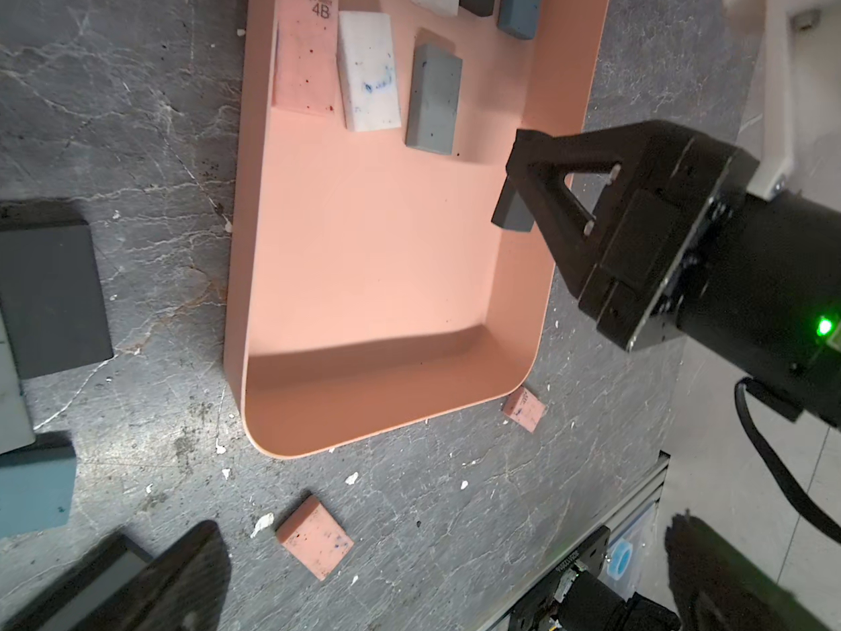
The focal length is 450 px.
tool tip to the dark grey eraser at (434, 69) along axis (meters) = 0.17
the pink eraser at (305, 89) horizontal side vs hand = left
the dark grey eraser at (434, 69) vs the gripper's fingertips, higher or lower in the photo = higher
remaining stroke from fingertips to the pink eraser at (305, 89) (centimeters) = 13
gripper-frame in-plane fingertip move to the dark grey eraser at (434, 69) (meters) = left by 0.01; up by 0.08
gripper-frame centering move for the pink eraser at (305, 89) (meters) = left by 0.06; up by 0.08
